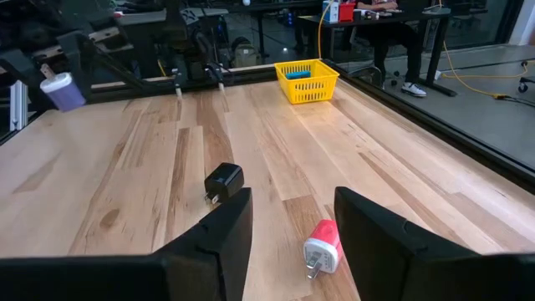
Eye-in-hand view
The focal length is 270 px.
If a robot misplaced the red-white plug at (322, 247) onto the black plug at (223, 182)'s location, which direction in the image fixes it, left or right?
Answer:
right
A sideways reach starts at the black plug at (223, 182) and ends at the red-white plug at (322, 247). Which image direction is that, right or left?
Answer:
right
